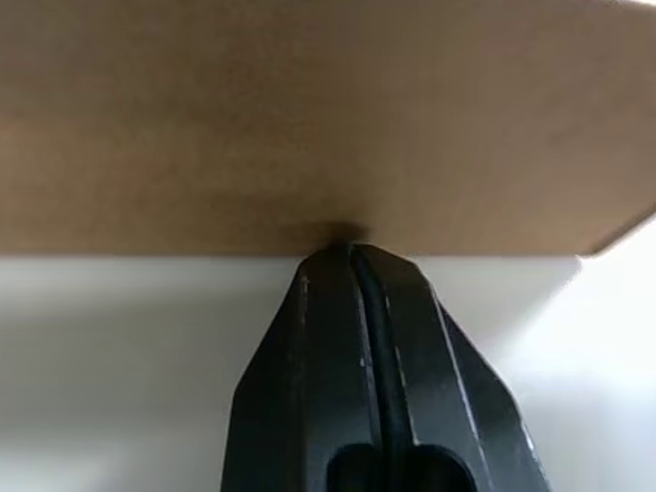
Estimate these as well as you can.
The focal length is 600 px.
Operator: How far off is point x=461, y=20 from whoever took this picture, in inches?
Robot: 2.4 in
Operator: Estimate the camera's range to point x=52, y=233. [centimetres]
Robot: 7.5 cm
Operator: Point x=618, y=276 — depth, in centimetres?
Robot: 13.3 cm
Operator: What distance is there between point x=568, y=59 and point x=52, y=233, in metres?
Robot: 0.067 m
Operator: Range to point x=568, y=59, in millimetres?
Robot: 69 mm
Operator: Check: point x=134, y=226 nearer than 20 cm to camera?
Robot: yes
